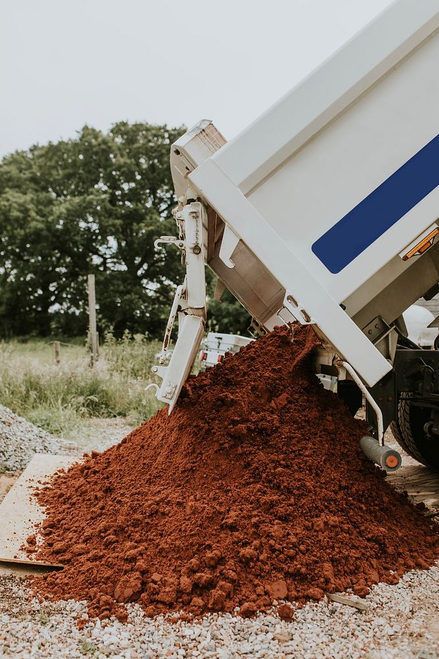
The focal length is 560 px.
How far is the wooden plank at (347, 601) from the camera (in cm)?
260.0
